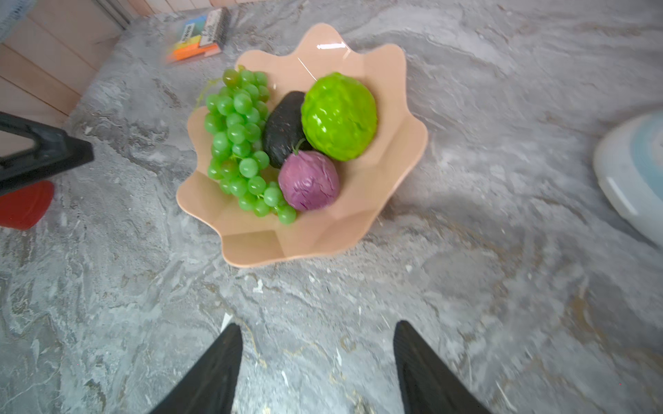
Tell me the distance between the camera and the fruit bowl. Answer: 22.3 cm
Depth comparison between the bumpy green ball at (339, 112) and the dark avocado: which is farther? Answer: the dark avocado
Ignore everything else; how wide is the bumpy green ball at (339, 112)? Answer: 7.4 cm
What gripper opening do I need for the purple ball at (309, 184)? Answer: 5.5 cm
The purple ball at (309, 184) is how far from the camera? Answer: 21.5 cm
